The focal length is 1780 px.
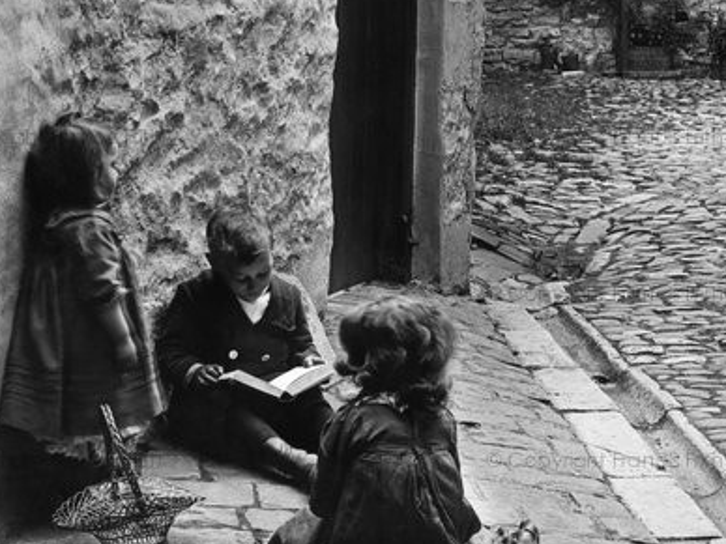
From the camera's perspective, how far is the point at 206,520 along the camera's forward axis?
5232 mm

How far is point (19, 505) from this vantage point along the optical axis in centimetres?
501

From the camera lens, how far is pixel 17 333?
4.93m

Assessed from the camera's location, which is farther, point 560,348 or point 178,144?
point 560,348

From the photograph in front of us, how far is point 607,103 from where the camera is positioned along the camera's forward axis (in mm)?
18344

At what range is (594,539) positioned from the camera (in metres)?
5.96

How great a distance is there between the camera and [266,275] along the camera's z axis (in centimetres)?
587

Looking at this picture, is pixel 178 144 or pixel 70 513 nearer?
pixel 70 513

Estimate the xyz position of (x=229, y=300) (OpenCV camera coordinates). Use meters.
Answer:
(-0.44, 0.09, 5.89)

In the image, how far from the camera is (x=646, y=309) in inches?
403

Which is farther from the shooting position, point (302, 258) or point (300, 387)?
point (302, 258)

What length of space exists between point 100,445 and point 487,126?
11453 mm

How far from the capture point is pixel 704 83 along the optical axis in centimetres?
2042

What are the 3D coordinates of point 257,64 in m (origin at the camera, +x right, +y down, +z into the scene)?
(-0.41, -0.80, 6.86)

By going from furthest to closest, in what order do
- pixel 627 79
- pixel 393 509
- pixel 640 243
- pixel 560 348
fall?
pixel 627 79
pixel 640 243
pixel 560 348
pixel 393 509

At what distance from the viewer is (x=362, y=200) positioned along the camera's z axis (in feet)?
32.0

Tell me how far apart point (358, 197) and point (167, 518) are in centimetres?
498

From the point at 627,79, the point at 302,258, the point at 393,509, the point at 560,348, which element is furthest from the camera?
the point at 627,79

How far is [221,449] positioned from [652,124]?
11829mm

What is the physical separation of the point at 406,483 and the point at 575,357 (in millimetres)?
4879

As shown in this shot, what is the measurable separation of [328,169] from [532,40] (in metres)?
13.7

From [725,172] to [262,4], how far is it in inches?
320

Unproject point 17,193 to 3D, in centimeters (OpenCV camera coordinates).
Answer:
(-96, -22, 495)
